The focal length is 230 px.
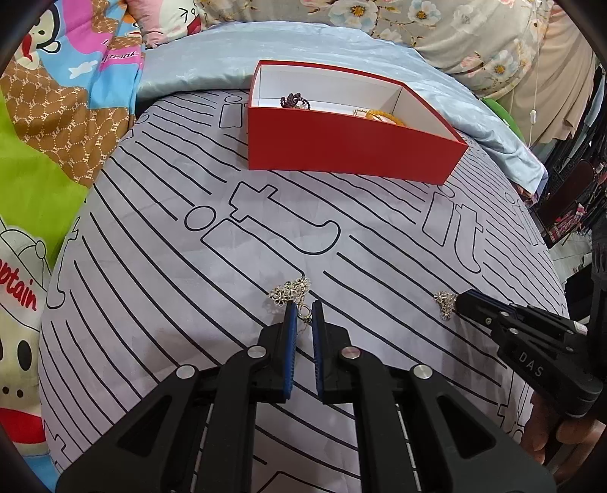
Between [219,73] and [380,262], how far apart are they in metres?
0.356

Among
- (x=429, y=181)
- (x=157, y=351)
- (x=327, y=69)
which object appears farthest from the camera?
(x=327, y=69)

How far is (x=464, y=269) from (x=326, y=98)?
0.993 feet

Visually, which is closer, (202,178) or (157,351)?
(157,351)

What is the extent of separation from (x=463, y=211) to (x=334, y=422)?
251 mm

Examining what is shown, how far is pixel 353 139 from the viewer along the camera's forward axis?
0.608ft

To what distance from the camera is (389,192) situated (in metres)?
0.215

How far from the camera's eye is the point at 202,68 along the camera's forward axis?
278 millimetres

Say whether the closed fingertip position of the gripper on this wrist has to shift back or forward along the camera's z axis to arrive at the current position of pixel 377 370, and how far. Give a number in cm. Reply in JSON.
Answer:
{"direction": "back", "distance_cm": 6.3}

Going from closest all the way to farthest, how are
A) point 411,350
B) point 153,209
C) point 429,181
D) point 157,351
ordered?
point 157,351
point 411,350
point 153,209
point 429,181

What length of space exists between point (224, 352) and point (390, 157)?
0.708 ft

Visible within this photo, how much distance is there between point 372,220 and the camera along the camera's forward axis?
0.636ft

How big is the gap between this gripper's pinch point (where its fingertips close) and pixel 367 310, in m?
0.051

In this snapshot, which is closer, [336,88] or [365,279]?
[365,279]

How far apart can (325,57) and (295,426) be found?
0.596 m

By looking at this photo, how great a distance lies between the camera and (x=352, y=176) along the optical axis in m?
0.219

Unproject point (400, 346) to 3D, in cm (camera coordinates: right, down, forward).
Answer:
(6.7, 6.9, 14.2)

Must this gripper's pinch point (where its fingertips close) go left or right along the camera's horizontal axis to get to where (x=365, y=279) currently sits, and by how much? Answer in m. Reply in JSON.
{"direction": "right", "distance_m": 0.045}

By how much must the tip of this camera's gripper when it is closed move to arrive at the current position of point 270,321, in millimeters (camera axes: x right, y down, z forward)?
(-20, 12, 10)

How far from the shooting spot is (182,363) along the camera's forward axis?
11.5 cm

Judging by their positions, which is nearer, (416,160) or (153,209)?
(153,209)

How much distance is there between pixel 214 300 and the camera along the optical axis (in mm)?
140

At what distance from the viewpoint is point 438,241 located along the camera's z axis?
0.641 feet

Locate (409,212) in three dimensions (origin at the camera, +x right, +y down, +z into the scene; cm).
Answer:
(10.1, -3.2, 20.5)

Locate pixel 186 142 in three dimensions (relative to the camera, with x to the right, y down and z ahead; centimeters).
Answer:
(-13.0, -11.5, 21.8)

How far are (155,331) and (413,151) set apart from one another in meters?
0.262

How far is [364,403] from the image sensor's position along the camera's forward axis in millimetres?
54
